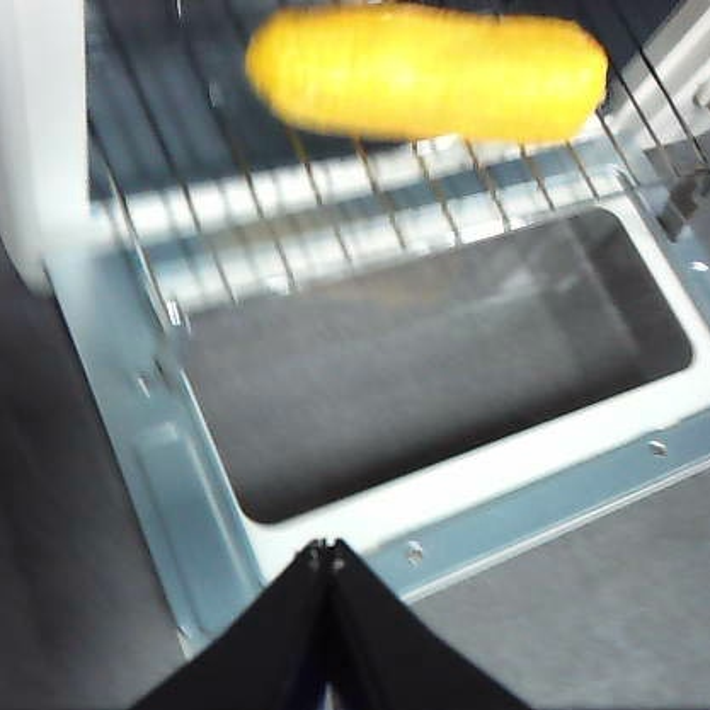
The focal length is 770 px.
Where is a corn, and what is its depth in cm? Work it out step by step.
Pixel: (394, 68)
Edge pixels: (245, 67), (604, 76)
Apparent span = √((604 - 245)² + (76 - 67)²) = 359 px
Physical span ≈ 12.6 cm
Depth = focal length · physical span / apparent span = 770 · 12.6 / 359 = 27.0 cm
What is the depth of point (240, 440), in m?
0.321
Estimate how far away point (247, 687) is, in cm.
8.4
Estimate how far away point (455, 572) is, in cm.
28.0
